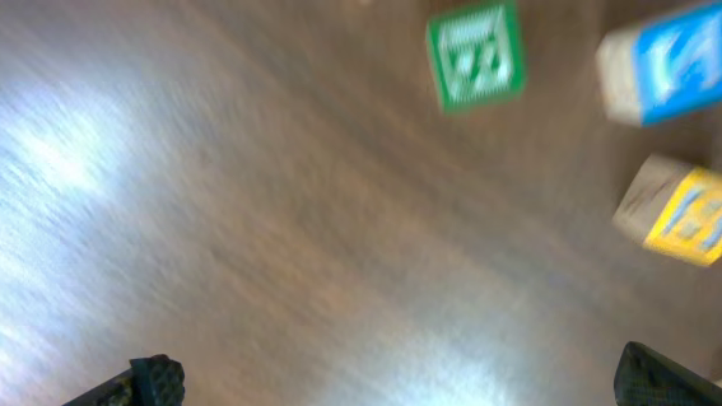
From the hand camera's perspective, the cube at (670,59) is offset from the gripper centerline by 6.3 centimeters up.
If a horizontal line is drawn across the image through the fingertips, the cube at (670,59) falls above it.
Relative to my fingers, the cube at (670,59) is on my right.
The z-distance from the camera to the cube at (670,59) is 13.9 centimeters.
